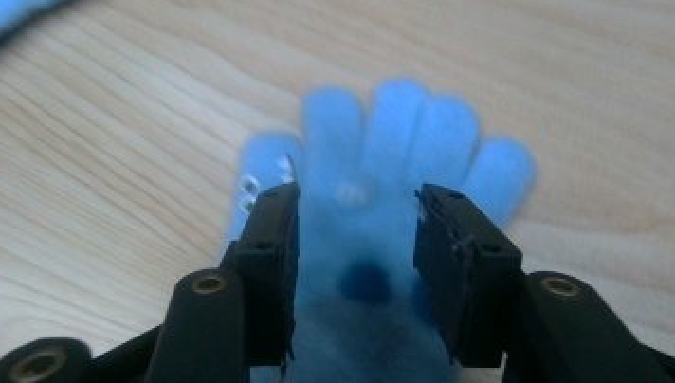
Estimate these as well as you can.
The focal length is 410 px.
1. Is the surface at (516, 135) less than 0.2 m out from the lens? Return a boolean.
True
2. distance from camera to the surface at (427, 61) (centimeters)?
15.7 cm.
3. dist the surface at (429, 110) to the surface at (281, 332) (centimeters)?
9.2 cm.
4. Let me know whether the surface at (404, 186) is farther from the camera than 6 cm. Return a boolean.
True
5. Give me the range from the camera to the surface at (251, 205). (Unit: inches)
5.0 in.
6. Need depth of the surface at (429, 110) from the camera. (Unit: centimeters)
13.8 cm.
